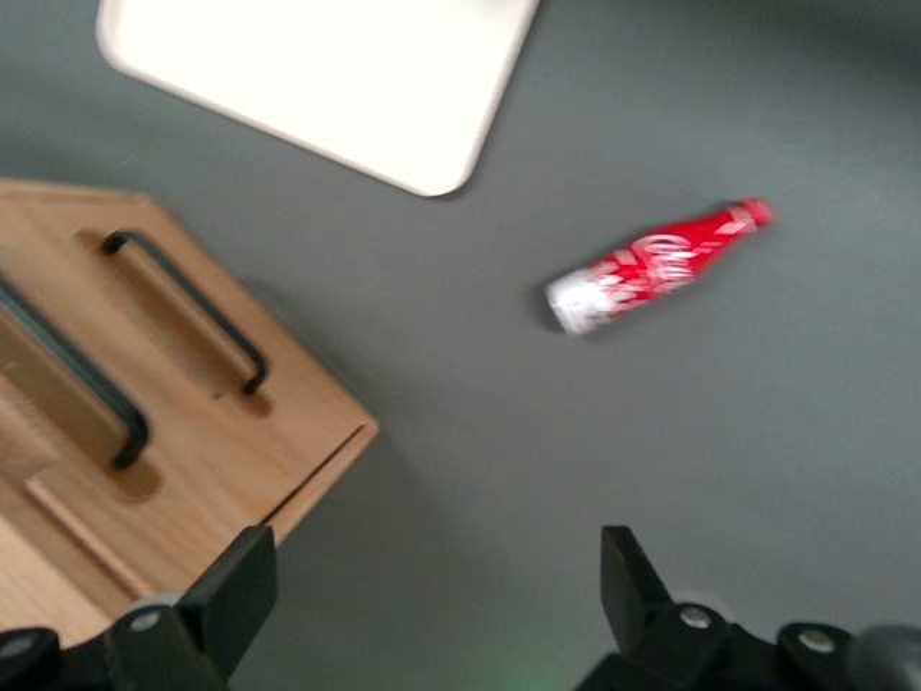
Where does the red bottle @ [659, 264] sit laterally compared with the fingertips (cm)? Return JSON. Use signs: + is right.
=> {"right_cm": 17.2}
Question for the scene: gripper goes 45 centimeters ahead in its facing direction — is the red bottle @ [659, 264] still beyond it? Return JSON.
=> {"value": false}
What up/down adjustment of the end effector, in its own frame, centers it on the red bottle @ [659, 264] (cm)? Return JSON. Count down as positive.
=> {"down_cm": -8.2}
